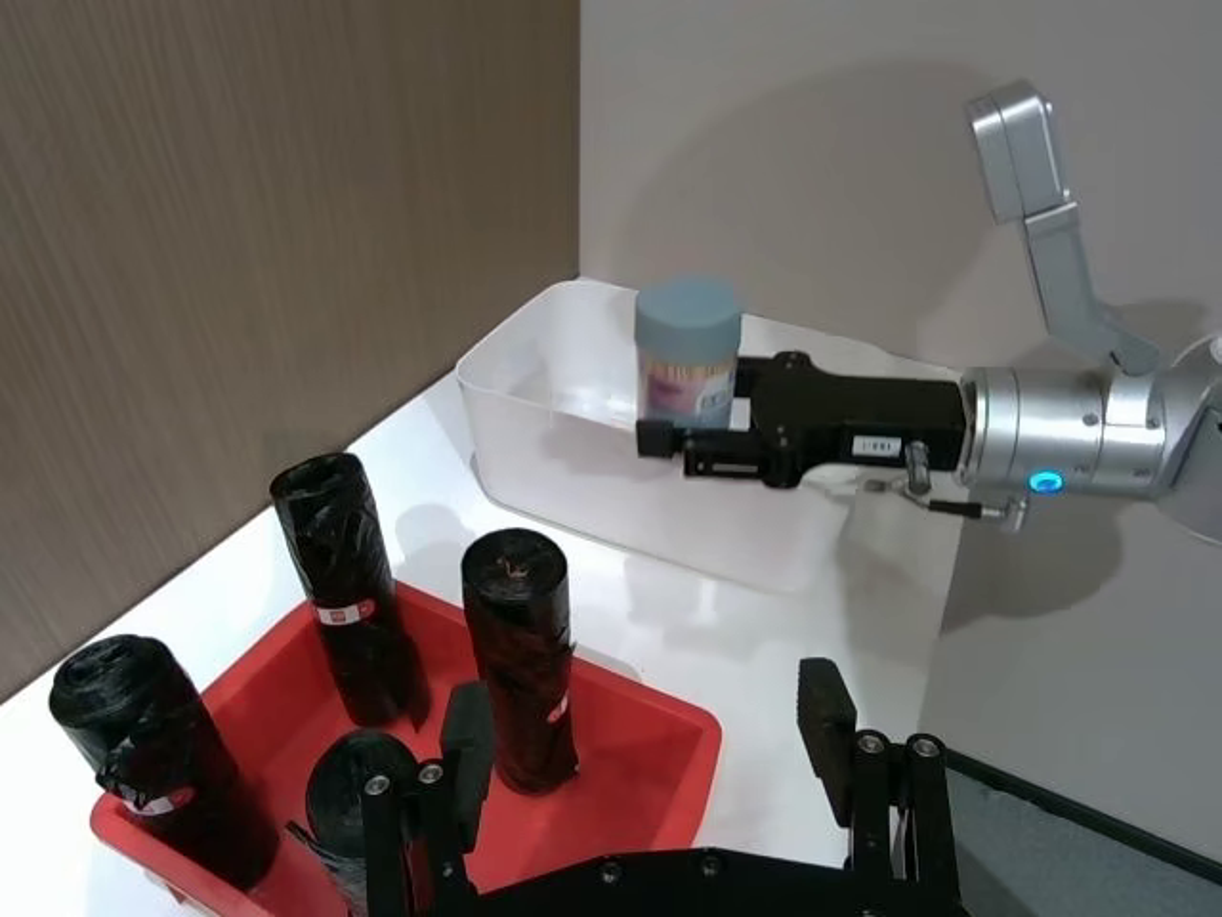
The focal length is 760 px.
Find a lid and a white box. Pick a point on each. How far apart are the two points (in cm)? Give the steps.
Lid: pixel (690, 316), depth ~ 33.6 cm
White box: pixel (548, 381), depth ~ 68.9 cm
Difference across the image ~ 9.4 cm
Depth difference = 68.9 - 33.6 = 35.3 cm
Straight-line distance = sqrt(difference across the image**2 + depth difference**2) = sqrt(9.4**2 + 35.3**2) = 36.5 cm
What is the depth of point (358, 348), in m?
0.639
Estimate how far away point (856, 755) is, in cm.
15.6
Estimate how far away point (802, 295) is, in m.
0.838
